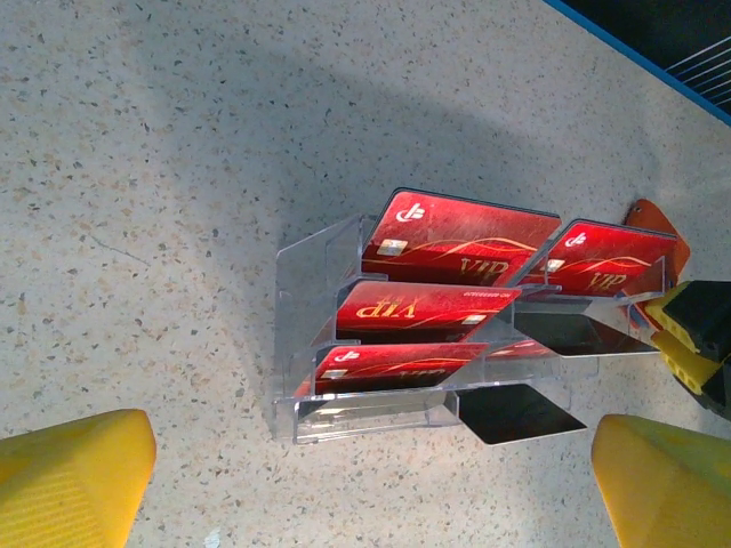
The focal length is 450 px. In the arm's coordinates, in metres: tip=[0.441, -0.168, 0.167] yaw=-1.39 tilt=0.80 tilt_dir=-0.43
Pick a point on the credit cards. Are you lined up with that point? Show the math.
Credit cards: pixel (463, 242)
Spot straight below the gripper: (217, 381)
Gap right in the picture ≈ 0.074 m
Gap up in the picture ≈ 0.061 m
Picture right, in the arm's axes = (cos(yaw), sin(yaw)) = (cos(-1.39), sin(-1.39)) = (0.180, -0.984)
Picture up, in the arm's axes = (-sin(yaw), cos(yaw)) = (0.984, 0.180)
Move = gap right · picture right + gap up · picture up = 0.074 · (0.180, -0.984) + 0.061 · (0.984, 0.180) = (0.073, -0.062) m
New position = tip + move = (0.441, -0.168) + (0.073, -0.062) = (0.514, -0.230) m
Distance to move = √(0.073² + (-0.062)²) = 0.096 m
Lined up (within 0.02 m)? 0.096 ≥ 0.02, so no
